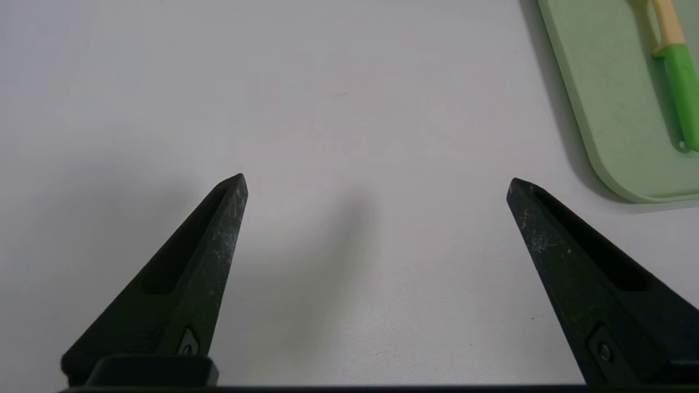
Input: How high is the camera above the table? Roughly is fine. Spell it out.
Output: Eight inches
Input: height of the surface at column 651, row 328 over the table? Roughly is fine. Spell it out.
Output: Five inches
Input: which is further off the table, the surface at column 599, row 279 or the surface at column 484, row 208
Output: The surface at column 599, row 279
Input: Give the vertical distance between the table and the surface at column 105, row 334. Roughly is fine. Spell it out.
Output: Five inches
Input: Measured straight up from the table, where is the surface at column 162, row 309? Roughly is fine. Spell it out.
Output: Five inches
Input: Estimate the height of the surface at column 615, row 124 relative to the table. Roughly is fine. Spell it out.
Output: Zero inches
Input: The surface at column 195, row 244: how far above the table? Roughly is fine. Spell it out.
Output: Four inches
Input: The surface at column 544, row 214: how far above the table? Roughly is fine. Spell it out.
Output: Four inches
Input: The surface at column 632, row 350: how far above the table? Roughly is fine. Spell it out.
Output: Five inches
